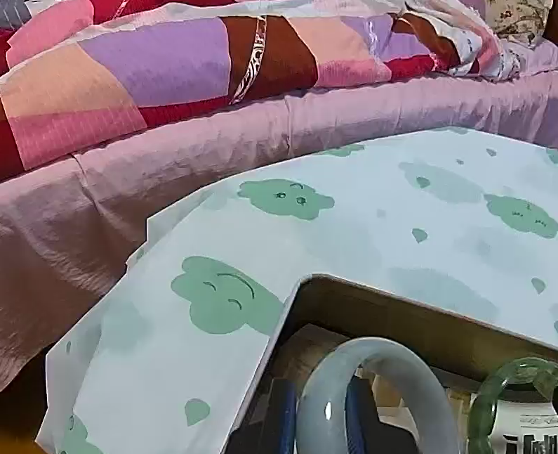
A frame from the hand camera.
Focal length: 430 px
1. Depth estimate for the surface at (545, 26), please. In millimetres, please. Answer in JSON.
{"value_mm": 1295}
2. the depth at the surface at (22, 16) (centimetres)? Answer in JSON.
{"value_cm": 108.4}
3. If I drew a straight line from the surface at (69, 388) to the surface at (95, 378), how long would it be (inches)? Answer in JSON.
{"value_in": 2.3}
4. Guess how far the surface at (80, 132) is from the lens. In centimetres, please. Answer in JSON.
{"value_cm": 61.2}
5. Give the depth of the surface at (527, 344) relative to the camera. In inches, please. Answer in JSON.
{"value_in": 6.6}
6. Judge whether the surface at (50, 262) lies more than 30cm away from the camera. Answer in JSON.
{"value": true}
